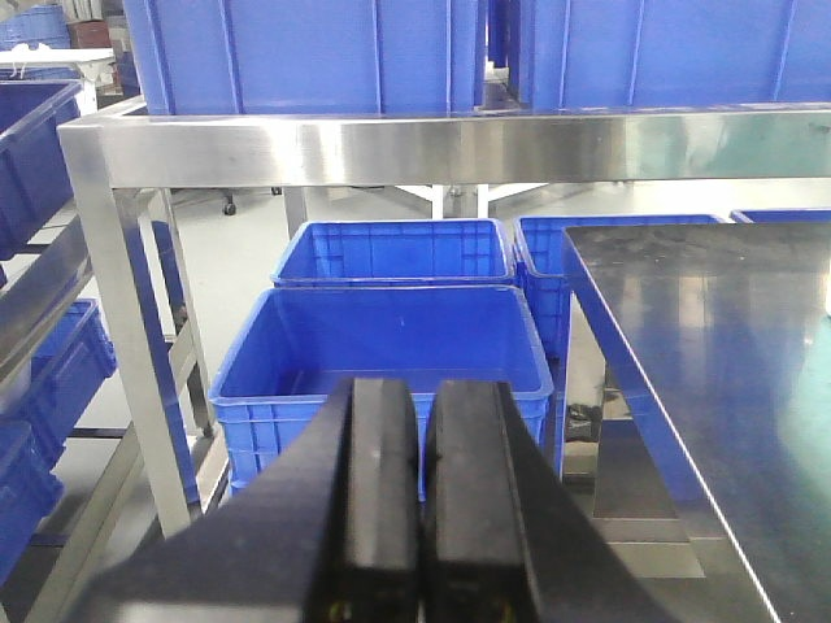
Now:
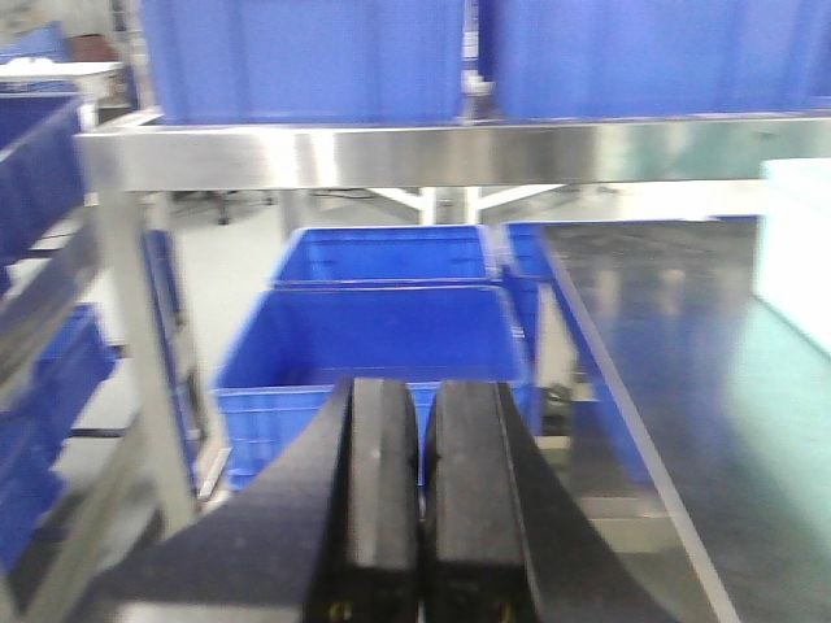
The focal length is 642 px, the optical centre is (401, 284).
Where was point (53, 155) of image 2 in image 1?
[48, 144]
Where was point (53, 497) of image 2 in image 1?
[53, 501]
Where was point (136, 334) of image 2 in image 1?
[127, 337]
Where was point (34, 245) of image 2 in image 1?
[32, 238]
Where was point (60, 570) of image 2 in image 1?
[55, 579]
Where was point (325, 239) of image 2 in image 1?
[330, 233]
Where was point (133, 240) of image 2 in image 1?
[121, 239]
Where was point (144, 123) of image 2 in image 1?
[128, 114]
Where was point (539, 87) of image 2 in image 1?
[563, 74]
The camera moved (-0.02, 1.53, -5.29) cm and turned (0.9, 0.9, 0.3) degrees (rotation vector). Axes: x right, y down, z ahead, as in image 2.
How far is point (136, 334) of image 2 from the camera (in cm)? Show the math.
In image 1: (127, 337)
Lens distortion: small
Without the rotation = (127, 337) rotated by (-0.9, -0.9, -0.3) degrees = (115, 349)
Parallax in x = 115 - 136 = -21 px
Pixels from centre = 115 - 401 = -286 px
Depth = (focal length * move right - pixels from centre * move ahead) / parallax = (642 * (-0.02) - (-286) * (-5.29)) / (-21) = (-12.84 - 1512.94) / (-21) = -1525.78 / (-21) = 72.7 cm
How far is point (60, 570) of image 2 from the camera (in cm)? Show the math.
In image 1: (55, 579)
Lens distortion: small
Without the rotation = (55, 579) rotated by (-0.9, -0.9, -0.3) degrees = (41, 596)
Parallax in y = 596 - 570 = 26 px
Pixels from centre = 596 - 284 = 312 px
Depth = (focal length * move down - pixels from centre * move ahead) / parallax = (642 * 1.53 - 312 * (-5.29)) / 26 = (982.26 - (-1650.48)) / 26 = 2632.74 / 26 = 101.3 cm
